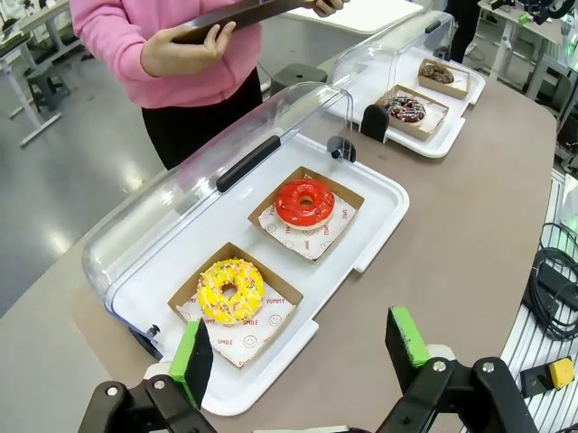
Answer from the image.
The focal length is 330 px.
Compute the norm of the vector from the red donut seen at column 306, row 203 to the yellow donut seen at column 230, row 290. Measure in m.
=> Looks like 0.188m.
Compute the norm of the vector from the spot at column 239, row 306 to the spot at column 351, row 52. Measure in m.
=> Looks like 0.487m.
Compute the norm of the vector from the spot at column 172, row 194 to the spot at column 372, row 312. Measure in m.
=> Looks like 0.309m.
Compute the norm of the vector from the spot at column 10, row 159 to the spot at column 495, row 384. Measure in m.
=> Looks like 3.137m.
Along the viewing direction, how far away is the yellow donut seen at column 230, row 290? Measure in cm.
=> Maybe 44.7cm.
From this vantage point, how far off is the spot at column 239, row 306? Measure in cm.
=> 41.8cm, roughly.
